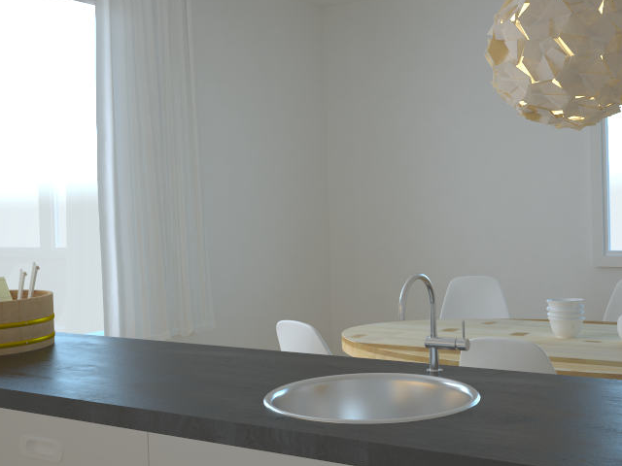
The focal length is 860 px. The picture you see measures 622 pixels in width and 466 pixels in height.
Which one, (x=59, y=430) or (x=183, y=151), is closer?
(x=59, y=430)

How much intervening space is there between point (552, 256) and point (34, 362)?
3.76 metres

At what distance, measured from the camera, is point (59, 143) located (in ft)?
14.1

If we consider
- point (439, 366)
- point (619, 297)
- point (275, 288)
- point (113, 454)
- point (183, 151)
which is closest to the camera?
point (113, 454)

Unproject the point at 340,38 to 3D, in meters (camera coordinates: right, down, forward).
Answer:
(0.21, -1.36, 5.99)

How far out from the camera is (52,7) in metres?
4.27

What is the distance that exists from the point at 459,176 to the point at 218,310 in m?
1.76

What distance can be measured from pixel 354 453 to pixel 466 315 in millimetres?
3367

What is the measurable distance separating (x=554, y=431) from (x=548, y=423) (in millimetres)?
47

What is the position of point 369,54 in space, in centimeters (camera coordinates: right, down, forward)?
(40, -122, 586)

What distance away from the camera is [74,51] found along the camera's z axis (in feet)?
14.3

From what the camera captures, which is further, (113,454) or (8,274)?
(8,274)

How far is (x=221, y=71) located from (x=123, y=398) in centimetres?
372

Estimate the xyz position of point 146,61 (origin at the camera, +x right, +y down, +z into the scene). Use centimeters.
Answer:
(-86, -90, 453)

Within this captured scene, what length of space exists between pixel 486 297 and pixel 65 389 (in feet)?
10.4

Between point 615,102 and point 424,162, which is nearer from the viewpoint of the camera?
point 615,102

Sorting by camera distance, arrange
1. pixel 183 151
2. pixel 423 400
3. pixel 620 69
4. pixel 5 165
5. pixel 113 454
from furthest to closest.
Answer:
pixel 183 151, pixel 5 165, pixel 620 69, pixel 423 400, pixel 113 454

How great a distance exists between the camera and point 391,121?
5.79 metres

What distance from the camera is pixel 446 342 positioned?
1.81 meters

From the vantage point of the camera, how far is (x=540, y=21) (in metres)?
3.13

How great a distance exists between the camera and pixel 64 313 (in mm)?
4322

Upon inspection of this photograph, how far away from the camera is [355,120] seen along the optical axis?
19.5ft

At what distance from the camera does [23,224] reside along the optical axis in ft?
13.5
